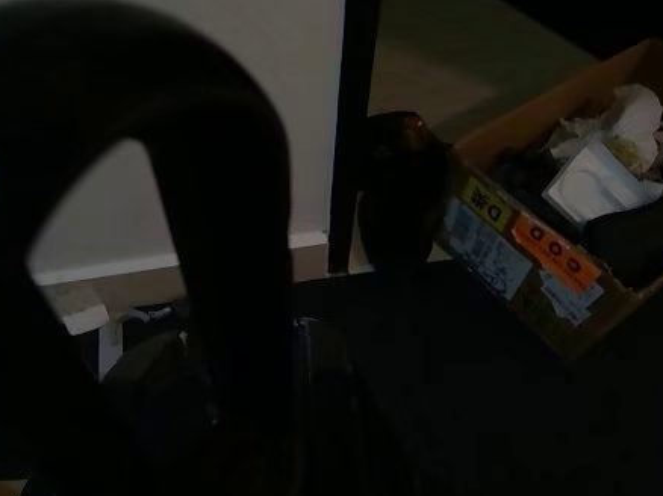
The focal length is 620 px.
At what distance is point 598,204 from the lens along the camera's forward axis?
76.3 centimetres

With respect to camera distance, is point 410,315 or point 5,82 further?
point 410,315

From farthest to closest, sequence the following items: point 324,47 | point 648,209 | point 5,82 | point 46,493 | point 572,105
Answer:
point 572,105, point 648,209, point 324,47, point 46,493, point 5,82

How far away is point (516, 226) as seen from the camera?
0.75 m

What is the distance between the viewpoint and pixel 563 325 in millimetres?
765

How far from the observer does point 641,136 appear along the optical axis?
84.9 centimetres

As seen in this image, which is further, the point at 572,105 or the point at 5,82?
the point at 572,105

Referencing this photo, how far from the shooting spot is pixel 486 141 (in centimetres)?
82.5

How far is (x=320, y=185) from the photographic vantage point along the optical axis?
739mm

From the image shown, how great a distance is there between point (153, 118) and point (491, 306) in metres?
0.83

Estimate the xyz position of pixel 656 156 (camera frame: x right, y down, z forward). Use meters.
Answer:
(0.444, -0.126, 0.864)

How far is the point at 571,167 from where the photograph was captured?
768 mm

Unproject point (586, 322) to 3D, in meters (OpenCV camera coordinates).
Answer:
(0.297, 0.087, 0.730)

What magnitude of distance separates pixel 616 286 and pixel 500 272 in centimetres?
17.0

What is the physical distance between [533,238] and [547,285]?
0.207ft

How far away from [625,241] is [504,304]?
18.1cm

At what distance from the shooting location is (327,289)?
85.6cm

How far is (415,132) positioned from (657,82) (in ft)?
1.26

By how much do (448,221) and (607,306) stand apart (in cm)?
24.2

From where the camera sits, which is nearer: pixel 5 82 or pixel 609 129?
pixel 5 82

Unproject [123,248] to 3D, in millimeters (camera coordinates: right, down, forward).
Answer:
(-257, 1, 742)

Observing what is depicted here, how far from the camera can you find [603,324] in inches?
28.07

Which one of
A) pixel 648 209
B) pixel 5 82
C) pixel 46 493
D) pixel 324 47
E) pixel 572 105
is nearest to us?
pixel 5 82
